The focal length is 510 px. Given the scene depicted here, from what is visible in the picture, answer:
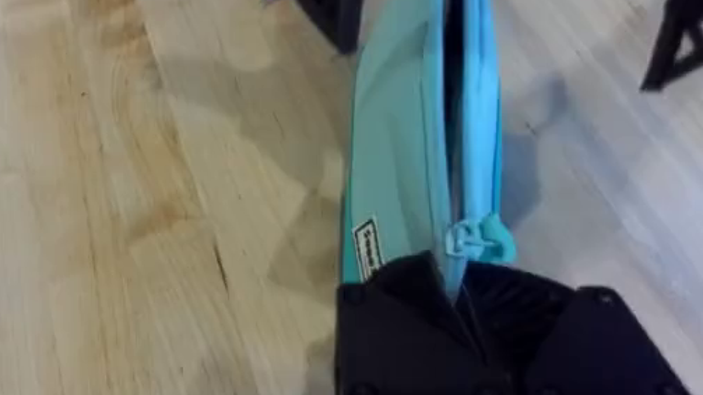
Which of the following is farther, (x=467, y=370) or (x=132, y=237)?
(x=132, y=237)

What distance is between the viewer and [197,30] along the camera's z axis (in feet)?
1.186

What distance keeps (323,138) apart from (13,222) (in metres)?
0.190

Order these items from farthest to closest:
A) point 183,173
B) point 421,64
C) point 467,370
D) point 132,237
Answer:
1. point 183,173
2. point 132,237
3. point 421,64
4. point 467,370

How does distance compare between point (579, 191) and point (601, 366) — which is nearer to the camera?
point (601, 366)

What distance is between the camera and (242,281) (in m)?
0.279

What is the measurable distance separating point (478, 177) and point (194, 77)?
0.225 meters

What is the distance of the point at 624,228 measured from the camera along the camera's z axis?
0.998ft

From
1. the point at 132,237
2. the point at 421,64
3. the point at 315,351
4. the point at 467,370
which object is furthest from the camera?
the point at 132,237

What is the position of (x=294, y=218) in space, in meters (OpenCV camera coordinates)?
(-0.034, 0.012, 0.298)

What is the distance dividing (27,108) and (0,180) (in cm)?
5.4

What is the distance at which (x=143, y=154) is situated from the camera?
313mm

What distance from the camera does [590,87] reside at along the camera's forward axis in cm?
35.2

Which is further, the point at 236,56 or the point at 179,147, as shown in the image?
the point at 236,56

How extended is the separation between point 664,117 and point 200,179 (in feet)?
0.983

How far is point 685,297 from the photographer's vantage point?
0.939ft

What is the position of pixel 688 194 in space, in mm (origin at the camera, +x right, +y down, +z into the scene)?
(203, -1, 317)

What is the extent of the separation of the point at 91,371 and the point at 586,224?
11.27 inches

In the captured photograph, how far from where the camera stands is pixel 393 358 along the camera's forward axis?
0.442ft

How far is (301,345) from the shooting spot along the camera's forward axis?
10.43 inches

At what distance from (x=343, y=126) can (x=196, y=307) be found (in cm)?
14.4

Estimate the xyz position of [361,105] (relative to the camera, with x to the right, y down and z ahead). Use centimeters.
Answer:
(0.4, -4.1, 23.2)

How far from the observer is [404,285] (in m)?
0.165
